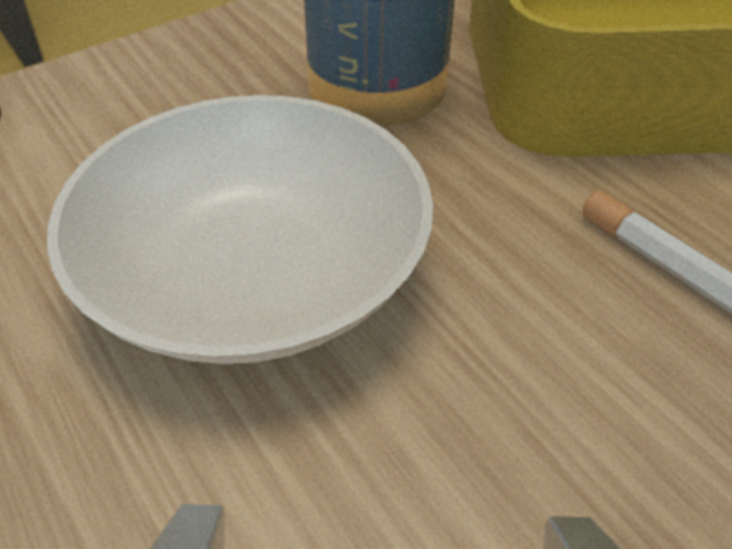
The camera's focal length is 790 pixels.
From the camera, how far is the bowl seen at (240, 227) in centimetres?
Approx. 26.0 cm.

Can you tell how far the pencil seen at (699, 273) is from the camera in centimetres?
Approx. 24.2 cm.

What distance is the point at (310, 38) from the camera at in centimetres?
Approx. 29.7 cm.

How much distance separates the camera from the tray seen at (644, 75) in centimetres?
Approx. 26.9 cm.

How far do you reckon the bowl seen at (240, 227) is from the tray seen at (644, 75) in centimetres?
Approx. 14.3 cm.

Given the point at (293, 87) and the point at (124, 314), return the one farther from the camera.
The point at (293, 87).

